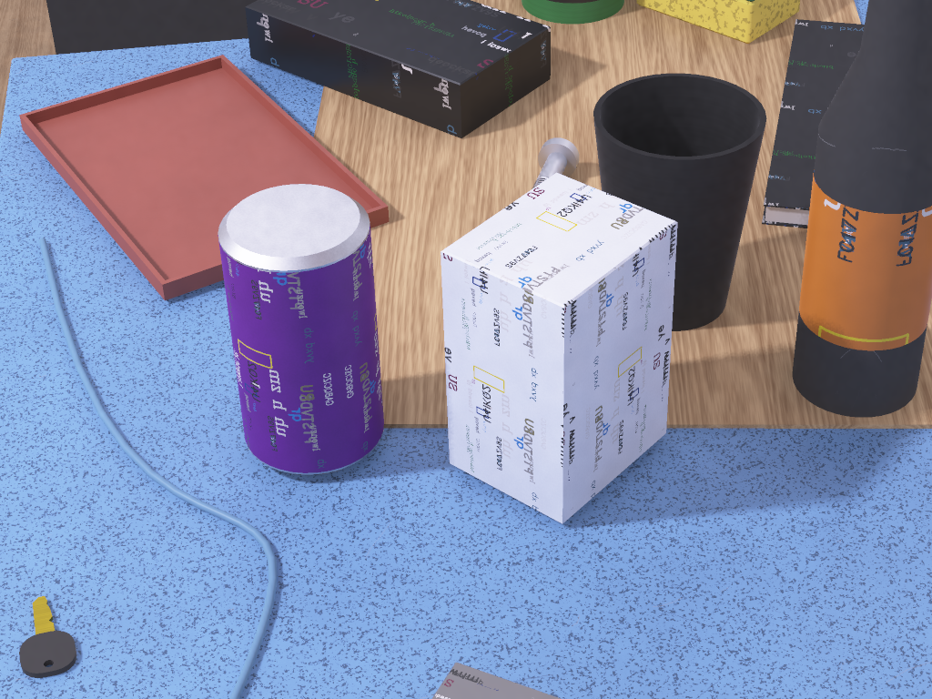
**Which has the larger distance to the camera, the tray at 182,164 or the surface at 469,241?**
tray at 182,164

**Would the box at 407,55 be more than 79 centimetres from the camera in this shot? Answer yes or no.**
yes

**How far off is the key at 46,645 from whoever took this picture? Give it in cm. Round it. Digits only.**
75

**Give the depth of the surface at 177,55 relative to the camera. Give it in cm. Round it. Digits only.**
116

